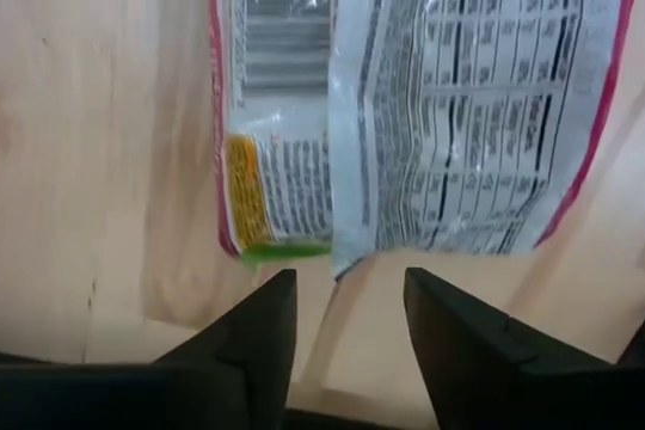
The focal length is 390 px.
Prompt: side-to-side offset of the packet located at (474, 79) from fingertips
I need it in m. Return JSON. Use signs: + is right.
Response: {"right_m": 0.028}

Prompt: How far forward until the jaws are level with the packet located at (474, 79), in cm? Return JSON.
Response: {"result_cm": 0.7}

